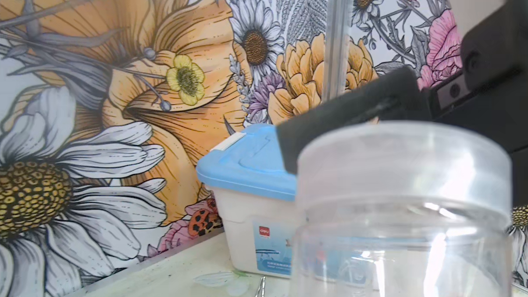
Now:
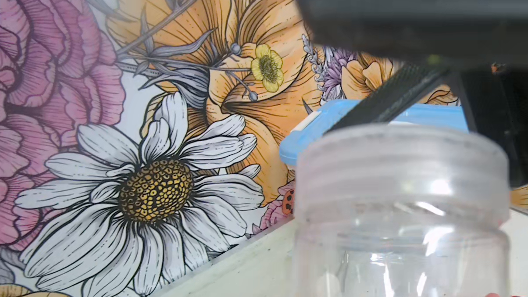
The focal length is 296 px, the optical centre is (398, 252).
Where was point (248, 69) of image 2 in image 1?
[163, 77]
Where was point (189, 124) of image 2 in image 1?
[76, 125]
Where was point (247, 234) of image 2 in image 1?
[140, 256]
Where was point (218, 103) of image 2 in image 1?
[120, 107]
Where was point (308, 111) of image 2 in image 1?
[229, 131]
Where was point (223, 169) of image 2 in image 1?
[117, 180]
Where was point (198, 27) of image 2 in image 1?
[103, 22]
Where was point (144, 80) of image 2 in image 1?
[19, 65]
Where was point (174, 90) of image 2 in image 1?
[61, 84]
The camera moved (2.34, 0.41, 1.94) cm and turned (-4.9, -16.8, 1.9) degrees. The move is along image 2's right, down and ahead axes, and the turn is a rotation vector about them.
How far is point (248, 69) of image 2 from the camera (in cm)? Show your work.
Same point in image 1: (163, 77)
Lens distortion: small, but non-square pixels can throw off triangulation
Estimated depth ~ 48.3 cm
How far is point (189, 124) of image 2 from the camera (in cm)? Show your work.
Same point in image 1: (76, 125)
Lens distortion: small, but non-square pixels can throw off triangulation
Estimated depth ~ 45.1 cm
